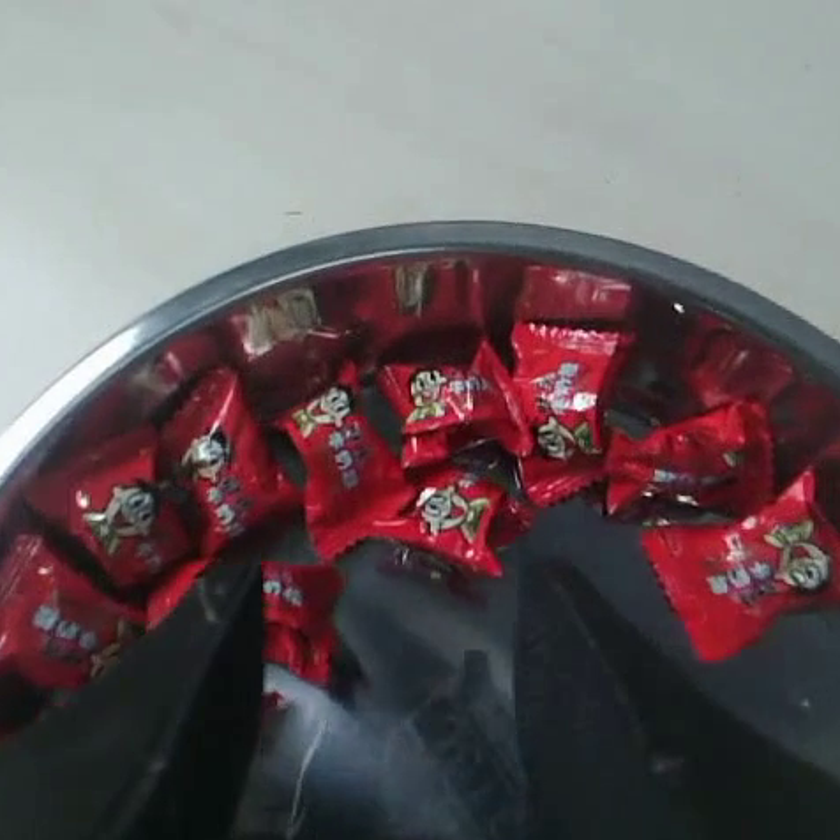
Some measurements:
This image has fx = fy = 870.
[request] Along the line the hand is pointing, how far ahead of the fingertips does the red candy at (761, 569) lie? (Unit: centimetres)
[reply] 6.0
[request] Which side would I find the red candy at (761, 569) on relative to my fingers, left or right?
[reply] right
